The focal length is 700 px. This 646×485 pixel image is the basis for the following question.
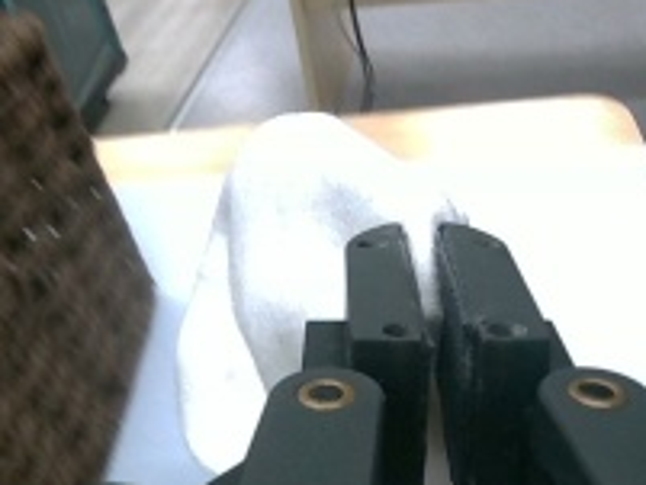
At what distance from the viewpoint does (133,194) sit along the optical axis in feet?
1.18

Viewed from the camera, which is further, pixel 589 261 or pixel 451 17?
pixel 451 17

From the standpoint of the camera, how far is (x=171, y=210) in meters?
0.34

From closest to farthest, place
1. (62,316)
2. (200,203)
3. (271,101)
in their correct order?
1. (62,316)
2. (200,203)
3. (271,101)

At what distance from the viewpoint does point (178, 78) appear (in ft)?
7.04

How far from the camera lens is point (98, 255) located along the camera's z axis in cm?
24.6

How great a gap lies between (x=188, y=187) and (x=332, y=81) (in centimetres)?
135.7

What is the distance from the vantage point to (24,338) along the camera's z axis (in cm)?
19.7

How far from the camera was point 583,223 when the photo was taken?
0.29 m

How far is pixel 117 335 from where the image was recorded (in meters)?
0.25

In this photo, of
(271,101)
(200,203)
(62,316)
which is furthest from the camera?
(271,101)

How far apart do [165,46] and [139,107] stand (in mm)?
422

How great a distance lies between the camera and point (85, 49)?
1936mm

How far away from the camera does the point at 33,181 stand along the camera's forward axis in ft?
0.70

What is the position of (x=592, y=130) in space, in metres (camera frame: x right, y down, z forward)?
(0.148, -0.061, 0.373)

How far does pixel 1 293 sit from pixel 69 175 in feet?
0.18

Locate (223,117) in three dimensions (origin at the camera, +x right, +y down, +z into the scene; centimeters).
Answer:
(-26.2, -33.5, 189.4)

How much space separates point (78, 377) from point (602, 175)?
9.14 inches

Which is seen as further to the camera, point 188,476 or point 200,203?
point 200,203

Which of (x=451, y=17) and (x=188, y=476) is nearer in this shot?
(x=188, y=476)

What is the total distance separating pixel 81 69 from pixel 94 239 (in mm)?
1805

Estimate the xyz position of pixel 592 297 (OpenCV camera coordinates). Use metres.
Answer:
(0.101, 0.020, 0.255)

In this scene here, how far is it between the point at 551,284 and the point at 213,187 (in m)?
0.17
